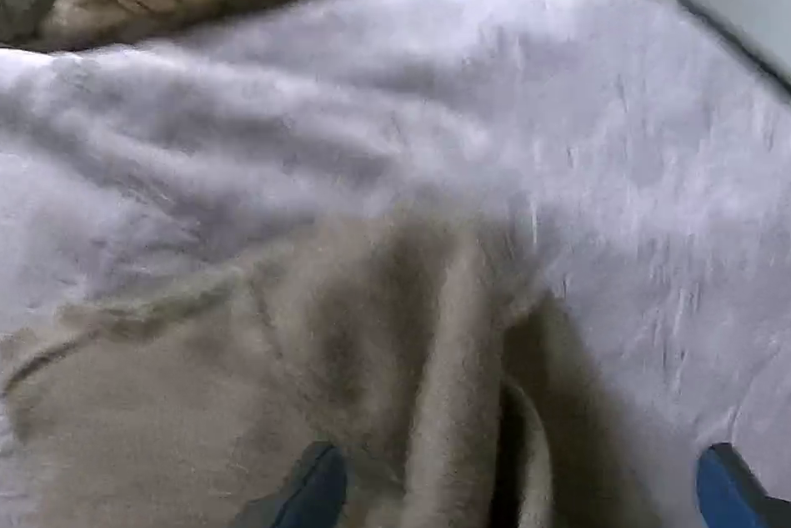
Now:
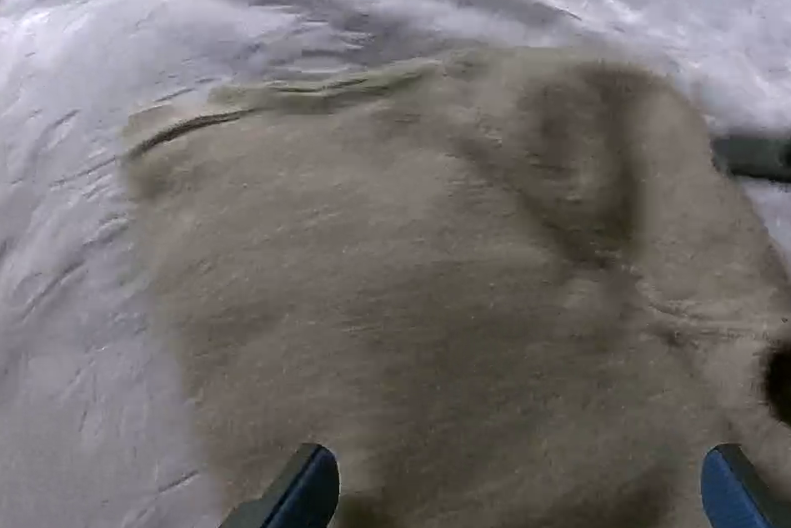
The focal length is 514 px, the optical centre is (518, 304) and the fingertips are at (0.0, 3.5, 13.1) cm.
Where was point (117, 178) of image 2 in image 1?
[1, 401]
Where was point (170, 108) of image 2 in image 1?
[30, 331]
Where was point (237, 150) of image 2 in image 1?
[79, 386]
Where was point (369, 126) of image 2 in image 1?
[184, 353]
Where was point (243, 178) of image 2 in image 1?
[86, 418]
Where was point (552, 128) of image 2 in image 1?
[340, 343]
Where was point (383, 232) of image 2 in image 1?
[199, 480]
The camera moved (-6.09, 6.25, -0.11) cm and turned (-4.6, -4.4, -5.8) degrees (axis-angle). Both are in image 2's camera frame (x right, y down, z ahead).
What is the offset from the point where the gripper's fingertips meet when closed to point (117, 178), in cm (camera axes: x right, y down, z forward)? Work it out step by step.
Match in image 1: (1, 401)
Lens distortion: too large to triangulate
Depth ≈ 18.1 cm
Right of the camera ≈ -18.8 cm
Down from the camera ≈ -5.9 cm
Offset = (right, down, depth) - fingertips = (-18.8, -5.9, 18.1) - (0.0, 3.5, 13.1) = (-18.8, -9.4, 5.0) cm
Between the fingers? no
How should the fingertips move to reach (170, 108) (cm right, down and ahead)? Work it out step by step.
Match in image 1: (30, 331)
Lens distortion: too large to triangulate
Depth ≈ 19.7 cm
Right of the camera ≈ -17.2 cm
Down from the camera ≈ -9.7 cm
Offset = (right, down, depth) - fingertips = (-17.2, -9.7, 19.7) - (0.0, 3.5, 13.1) = (-17.2, -13.2, 6.6) cm
Between the fingers? no
